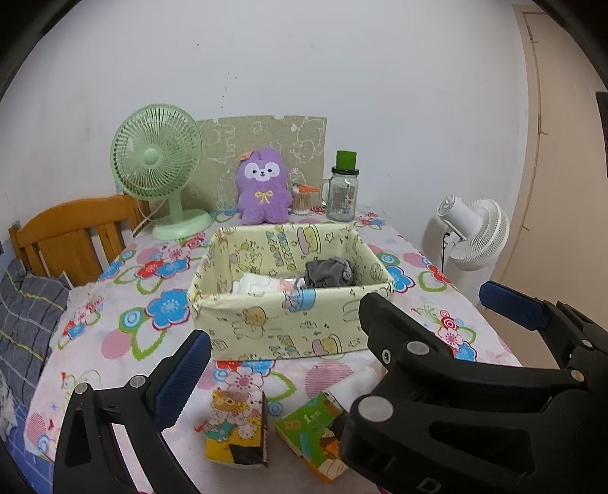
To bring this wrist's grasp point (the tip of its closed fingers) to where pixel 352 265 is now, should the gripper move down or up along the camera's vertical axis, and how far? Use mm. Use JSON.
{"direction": "up", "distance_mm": 36}

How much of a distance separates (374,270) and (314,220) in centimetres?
37.9

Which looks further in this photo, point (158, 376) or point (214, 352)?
point (214, 352)

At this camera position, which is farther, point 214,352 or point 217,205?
point 217,205

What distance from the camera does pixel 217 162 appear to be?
595 mm

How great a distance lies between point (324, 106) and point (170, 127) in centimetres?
43.0

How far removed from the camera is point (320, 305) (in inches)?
7.94

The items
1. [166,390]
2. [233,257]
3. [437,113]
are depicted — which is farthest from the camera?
[437,113]

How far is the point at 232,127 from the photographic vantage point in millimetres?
550

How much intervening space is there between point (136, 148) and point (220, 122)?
0.911 feet

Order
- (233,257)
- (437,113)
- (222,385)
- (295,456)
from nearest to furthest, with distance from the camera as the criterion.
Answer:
(295,456)
(222,385)
(233,257)
(437,113)

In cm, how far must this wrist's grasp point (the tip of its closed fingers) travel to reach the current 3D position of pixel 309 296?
6.6

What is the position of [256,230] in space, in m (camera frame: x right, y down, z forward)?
(-0.068, -0.048, 0.311)

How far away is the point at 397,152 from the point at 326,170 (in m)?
0.257

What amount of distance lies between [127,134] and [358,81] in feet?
2.076

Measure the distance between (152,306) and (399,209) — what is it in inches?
31.28

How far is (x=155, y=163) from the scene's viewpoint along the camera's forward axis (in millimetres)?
363

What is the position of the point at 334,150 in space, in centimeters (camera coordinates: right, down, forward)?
(8.5, -34.7, 64.0)

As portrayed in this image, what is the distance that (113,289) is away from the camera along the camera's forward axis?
0.324m

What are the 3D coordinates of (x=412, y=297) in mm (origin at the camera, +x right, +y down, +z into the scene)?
(170, 51, 346)

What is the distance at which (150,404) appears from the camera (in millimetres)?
55

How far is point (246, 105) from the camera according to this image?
0.523 meters

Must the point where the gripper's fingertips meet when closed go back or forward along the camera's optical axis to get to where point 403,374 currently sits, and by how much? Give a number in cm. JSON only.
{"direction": "back", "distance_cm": 7.4}

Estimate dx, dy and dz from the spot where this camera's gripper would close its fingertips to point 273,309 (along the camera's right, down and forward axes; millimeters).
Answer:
(-28, 2, 63)

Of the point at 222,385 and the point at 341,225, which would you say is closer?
the point at 222,385

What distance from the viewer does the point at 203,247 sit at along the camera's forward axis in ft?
1.529

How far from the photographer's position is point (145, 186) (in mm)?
386
